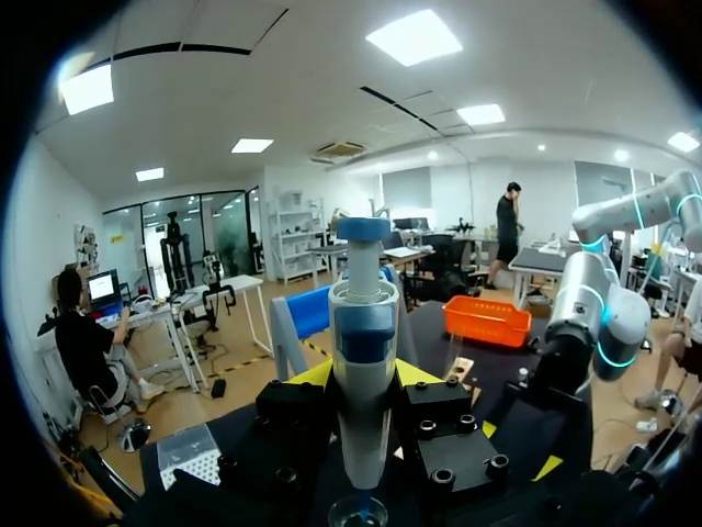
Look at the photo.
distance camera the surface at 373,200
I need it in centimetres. 344.5 centimetres
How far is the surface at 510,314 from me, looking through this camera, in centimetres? 67.7 centimetres
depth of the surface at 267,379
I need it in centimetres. 165.2 centimetres
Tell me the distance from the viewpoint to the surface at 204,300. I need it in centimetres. 137.7 centimetres
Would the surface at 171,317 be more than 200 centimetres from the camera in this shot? No
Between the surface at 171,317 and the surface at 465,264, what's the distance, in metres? 4.256 metres
